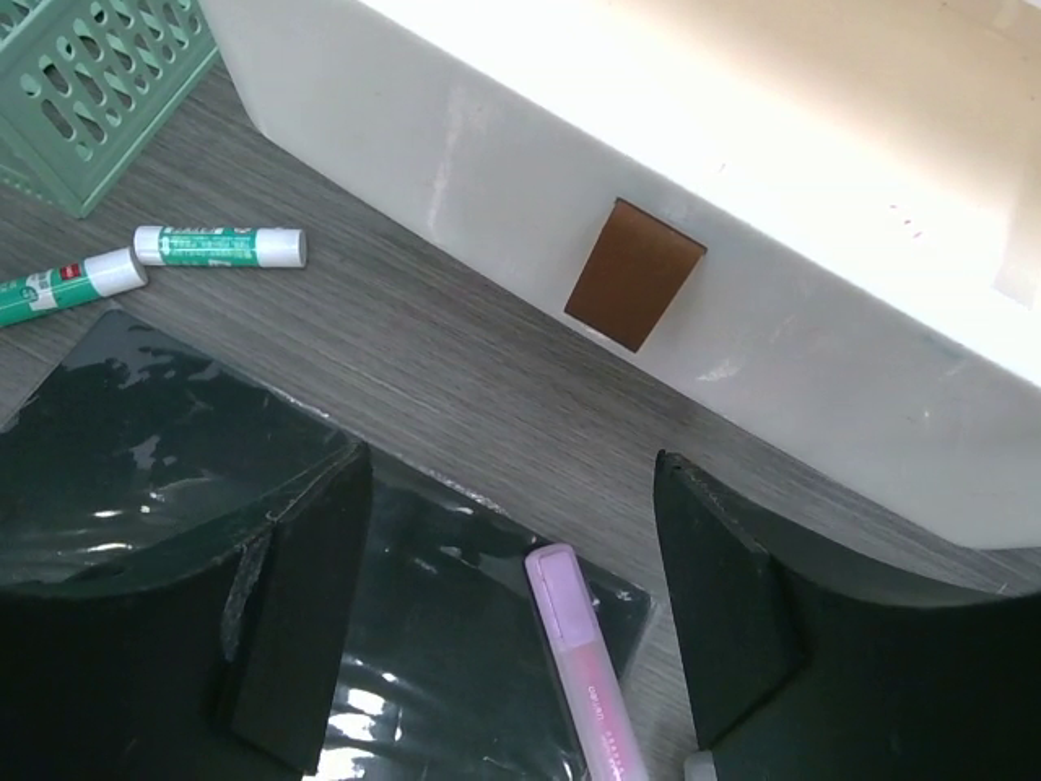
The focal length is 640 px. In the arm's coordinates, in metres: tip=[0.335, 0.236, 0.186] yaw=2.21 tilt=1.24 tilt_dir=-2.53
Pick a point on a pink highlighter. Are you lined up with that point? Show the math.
Pink highlighter: pixel (612, 757)
Going straight down, the gripper lands at: (479, 549)
Gap right in the picture: about 0.058 m
Gap up in the picture: about -0.086 m
Picture right, in the arm's axes = (cos(yaw), sin(yaw)) = (cos(2.21), sin(2.21)) = (-0.597, 0.803)
Picture up, in the arm's axes = (-sin(yaw), cos(yaw)) = (-0.803, -0.597)
Move = gap right * picture right + gap up * picture up = 0.058 * (-0.597, 0.803) + (-0.086) * (-0.803, -0.597) = (0.034, 0.098) m
Target = tip + move = (0.335, 0.236) + (0.034, 0.098) = (0.369, 0.334) m
Distance to move = sqrt(0.034^2 + 0.098^2) = 0.104 m
Lined up (within 0.02 m)? 0.104 >= 0.02, so no
